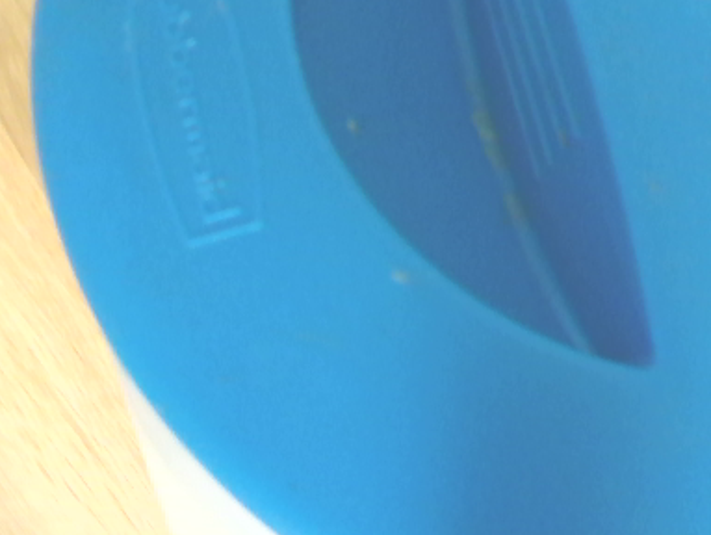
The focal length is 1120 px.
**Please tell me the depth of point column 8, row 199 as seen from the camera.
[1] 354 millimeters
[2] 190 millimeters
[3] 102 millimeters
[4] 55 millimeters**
[1] 354 millimeters

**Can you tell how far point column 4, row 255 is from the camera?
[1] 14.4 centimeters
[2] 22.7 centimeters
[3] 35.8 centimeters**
[3] 35.8 centimeters

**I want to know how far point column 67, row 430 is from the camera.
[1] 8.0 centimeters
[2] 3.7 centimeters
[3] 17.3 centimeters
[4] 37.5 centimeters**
[4] 37.5 centimeters

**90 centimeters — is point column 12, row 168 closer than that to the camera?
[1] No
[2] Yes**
[2] Yes

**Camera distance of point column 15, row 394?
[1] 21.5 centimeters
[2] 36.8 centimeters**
[2] 36.8 centimeters

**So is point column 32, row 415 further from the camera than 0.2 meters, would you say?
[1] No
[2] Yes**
[2] Yes

